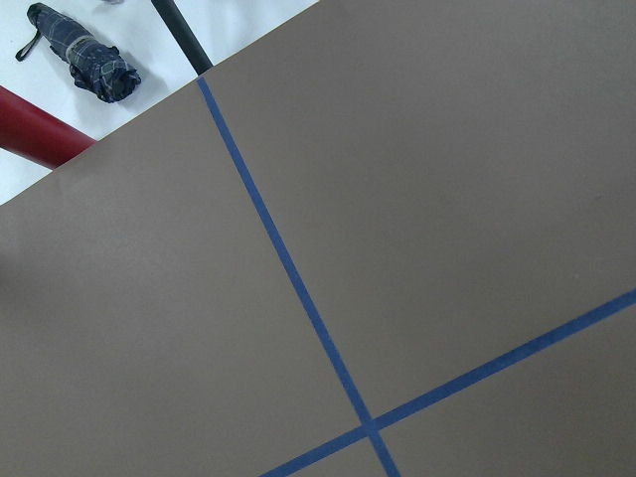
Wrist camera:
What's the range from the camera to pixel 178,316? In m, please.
0.454 m

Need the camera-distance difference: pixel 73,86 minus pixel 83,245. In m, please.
0.188 m

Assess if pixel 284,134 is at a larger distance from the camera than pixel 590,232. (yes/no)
yes

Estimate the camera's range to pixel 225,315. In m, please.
0.442 m

